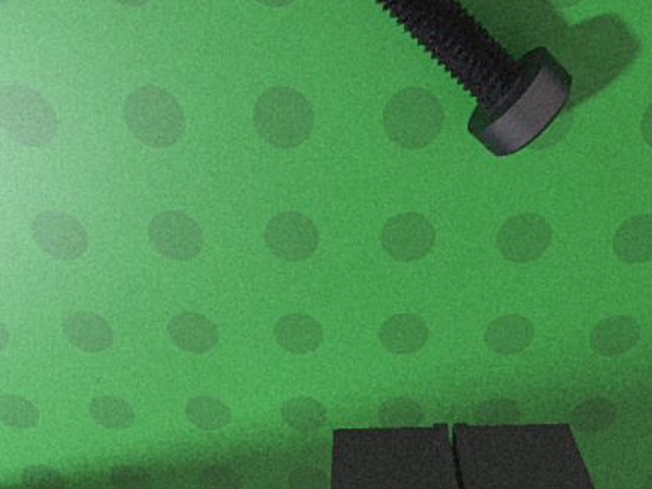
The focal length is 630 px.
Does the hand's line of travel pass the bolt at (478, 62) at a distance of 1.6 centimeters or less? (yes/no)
no

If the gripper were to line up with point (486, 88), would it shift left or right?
right

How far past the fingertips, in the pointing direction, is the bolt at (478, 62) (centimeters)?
about 8.0 centimeters

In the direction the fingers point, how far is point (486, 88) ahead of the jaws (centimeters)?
about 8.0 centimeters

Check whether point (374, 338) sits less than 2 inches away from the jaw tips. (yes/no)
no

